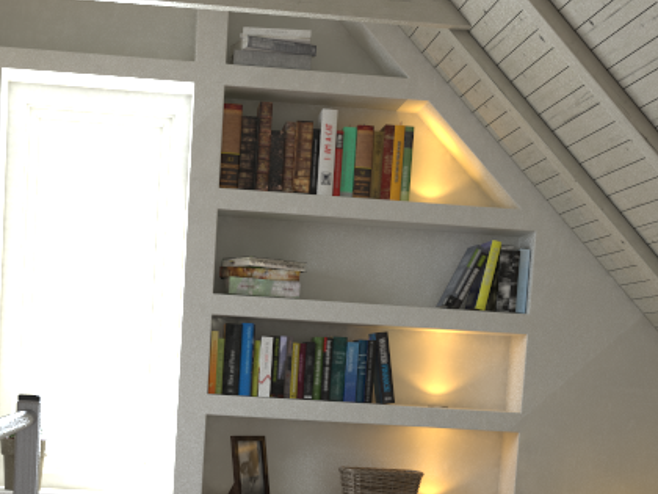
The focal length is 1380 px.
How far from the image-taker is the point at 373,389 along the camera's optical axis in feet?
15.5

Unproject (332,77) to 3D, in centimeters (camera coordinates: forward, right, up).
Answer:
(459, 1, 52)

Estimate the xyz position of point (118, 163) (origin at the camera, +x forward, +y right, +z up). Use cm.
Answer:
(484, -72, 28)

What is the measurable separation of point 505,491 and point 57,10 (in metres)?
2.17

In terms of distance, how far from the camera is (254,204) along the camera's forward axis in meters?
4.52

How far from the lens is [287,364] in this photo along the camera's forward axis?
14.9ft

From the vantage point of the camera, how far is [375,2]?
160 inches

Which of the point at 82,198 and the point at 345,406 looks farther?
the point at 82,198

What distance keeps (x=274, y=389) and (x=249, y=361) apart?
0.40 feet

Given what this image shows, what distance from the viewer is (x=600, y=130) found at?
387 centimetres

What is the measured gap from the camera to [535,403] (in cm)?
458

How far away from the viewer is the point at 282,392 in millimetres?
4520

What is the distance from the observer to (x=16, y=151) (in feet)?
15.2

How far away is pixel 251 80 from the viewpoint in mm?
4555

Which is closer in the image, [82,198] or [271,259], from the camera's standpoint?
[271,259]

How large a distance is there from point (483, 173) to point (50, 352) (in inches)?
62.0

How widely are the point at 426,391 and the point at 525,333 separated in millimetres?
397

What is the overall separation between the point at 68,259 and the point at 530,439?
1685mm

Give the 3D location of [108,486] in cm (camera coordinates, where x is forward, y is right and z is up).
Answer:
(458, -74, -80)

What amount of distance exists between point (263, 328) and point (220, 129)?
668 mm
